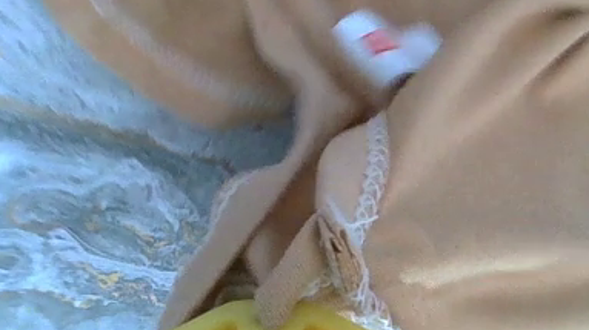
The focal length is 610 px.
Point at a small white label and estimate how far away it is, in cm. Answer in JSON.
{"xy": [386, 56], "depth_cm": 19.0}
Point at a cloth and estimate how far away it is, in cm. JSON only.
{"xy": [526, 203], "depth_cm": 19.1}
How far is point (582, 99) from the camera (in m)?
0.22
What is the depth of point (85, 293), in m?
0.20
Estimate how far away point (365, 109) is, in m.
0.19
